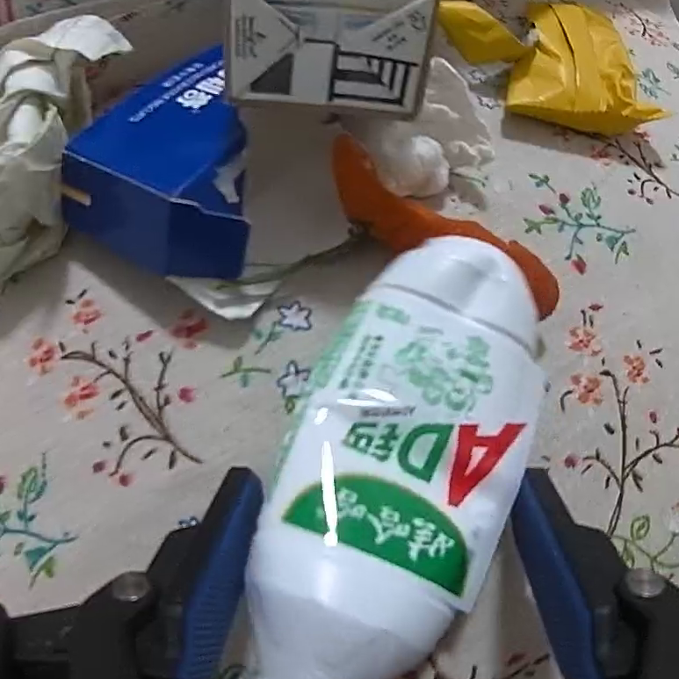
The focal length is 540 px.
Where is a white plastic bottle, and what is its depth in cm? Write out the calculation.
Position in the image: (400, 463)
Endpoints: (287, 443), (506, 525)
Size in pixels = sqrt((506 - 287)^2 + (525 - 443)^2) = 234 px
Real size: about 4.9 cm
Distance from the camera = focal length * real size / size in pixels = 540 * 4.9 / 234 = 11.3 cm
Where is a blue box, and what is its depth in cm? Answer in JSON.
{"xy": [162, 182], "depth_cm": 12.1}
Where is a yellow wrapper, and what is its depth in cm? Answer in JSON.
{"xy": [567, 68], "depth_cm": 19.6}
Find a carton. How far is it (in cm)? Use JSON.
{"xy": [329, 50], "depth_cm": 11.0}
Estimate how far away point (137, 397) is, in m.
0.131
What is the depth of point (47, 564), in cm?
10.8
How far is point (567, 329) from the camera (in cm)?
15.7
